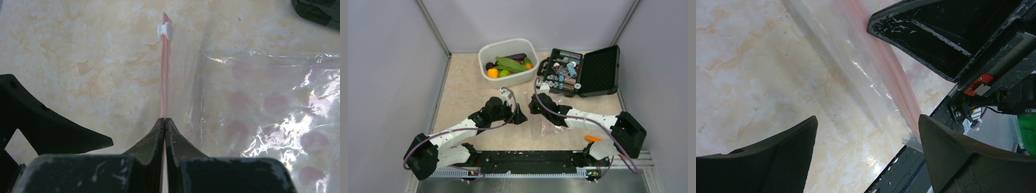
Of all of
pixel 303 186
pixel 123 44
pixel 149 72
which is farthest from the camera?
pixel 123 44

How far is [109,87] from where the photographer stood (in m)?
0.303

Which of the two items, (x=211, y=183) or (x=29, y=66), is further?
(x=29, y=66)

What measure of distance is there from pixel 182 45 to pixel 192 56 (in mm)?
24

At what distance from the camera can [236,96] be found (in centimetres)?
23.0

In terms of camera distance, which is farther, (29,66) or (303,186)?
(29,66)

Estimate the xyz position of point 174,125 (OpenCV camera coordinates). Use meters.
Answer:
(0.003, 0.020, 0.126)

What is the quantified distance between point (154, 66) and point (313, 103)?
21.3 cm

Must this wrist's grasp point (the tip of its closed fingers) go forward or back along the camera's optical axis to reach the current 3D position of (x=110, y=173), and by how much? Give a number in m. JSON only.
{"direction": "back", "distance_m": 0.118}

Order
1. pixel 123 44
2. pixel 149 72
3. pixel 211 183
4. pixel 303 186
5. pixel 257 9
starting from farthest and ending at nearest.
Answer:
pixel 123 44 > pixel 149 72 > pixel 257 9 > pixel 303 186 > pixel 211 183

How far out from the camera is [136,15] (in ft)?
0.963

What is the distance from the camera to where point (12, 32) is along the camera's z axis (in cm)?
41.6

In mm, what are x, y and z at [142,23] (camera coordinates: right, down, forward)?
(-47, -123, 288)

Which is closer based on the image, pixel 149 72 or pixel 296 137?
pixel 296 137

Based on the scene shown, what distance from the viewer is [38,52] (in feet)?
1.240

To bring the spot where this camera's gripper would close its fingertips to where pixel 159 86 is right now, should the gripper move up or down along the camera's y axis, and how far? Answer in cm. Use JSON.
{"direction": "up", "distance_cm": 3.8}

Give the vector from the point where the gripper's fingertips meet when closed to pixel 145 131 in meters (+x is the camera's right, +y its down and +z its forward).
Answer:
(-0.034, 0.032, 0.123)

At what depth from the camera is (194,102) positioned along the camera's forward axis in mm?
248

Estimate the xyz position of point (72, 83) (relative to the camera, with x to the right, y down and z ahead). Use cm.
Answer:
(-19.1, -2.7, 33.5)

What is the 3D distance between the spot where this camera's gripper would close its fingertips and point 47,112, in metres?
0.118

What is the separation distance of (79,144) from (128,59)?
0.158m

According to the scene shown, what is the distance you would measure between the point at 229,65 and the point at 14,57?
482mm

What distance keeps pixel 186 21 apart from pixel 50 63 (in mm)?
295

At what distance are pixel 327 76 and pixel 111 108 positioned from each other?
0.989 feet

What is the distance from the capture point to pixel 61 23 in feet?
1.175

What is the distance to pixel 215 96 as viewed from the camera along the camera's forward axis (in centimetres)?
23.9

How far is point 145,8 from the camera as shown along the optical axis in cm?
28.8
